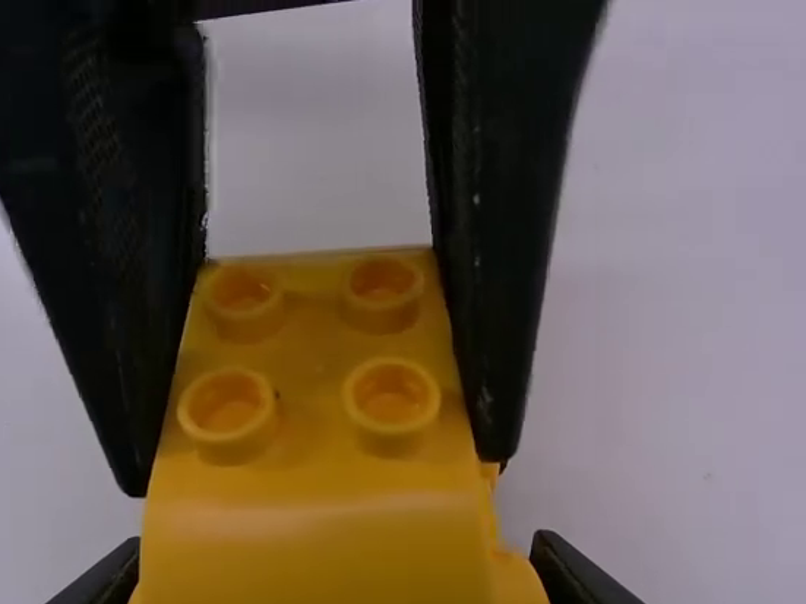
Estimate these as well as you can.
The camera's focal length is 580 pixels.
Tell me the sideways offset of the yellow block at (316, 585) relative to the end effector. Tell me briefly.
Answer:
3 millimeters left or so.
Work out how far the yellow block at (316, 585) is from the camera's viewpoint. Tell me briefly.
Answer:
60 millimeters.
